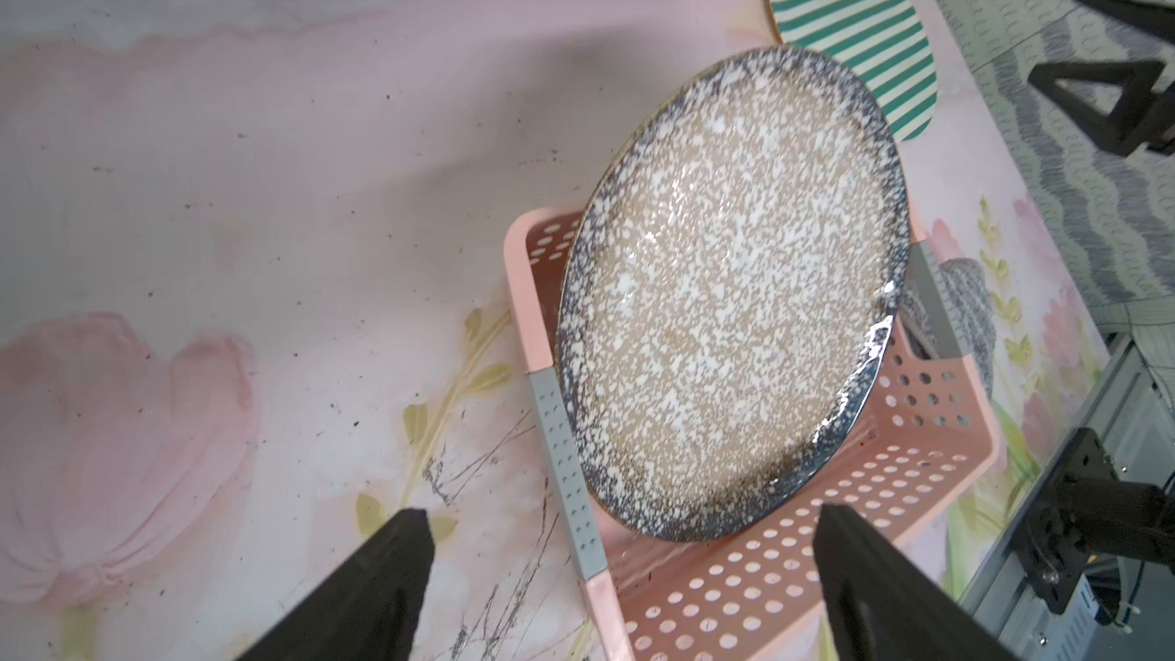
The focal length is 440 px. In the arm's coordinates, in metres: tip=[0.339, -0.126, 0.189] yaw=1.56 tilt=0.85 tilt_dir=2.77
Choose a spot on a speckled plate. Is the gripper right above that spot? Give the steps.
Speckled plate: pixel (734, 282)
Where the gripper would land: (508, 473)
Error right in the image ≈ 0.111 m
Error up in the image ≈ 0.097 m
Image right, in the arm's axes = (cos(yaw), sin(yaw)) = (cos(1.56), sin(1.56)) = (0.011, 1.000)
Image up, in the arm's axes = (-sin(yaw), cos(yaw)) = (-1.000, 0.011)
Move = error right * image right + error up * image up = 0.111 * (0.011, 1.000) + 0.097 * (-1.000, 0.011) = (-0.096, 0.112) m
New position = tip + move = (0.339, -0.126) + (-0.096, 0.112) = (0.243, -0.014) m
Distance to move = sqrt((-0.096)^2 + 0.112^2) = 0.148 m
Lined up (within 0.02 m)? 0.148 >= 0.02, so no
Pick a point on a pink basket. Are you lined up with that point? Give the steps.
Pink basket: pixel (695, 608)
Where the gripper would land: (508, 473)
Error right in the image ≈ 0.096 m
Error up in the image ≈ -0.062 m
Image right, in the arm's axes = (cos(yaw), sin(yaw)) = (cos(1.56), sin(1.56)) = (0.011, 1.000)
Image up, in the arm's axes = (-sin(yaw), cos(yaw)) = (-1.000, 0.011)
Move = error right * image right + error up * image up = 0.096 * (0.011, 1.000) + (-0.062) * (-1.000, 0.011) = (0.063, 0.095) m
New position = tip + move = (0.339, -0.126) + (0.063, 0.095) = (0.402, -0.031) m
Distance to move = sqrt(0.063^2 + 0.095^2) = 0.114 m
Lined up (within 0.02 m)? 0.114 >= 0.02, so no
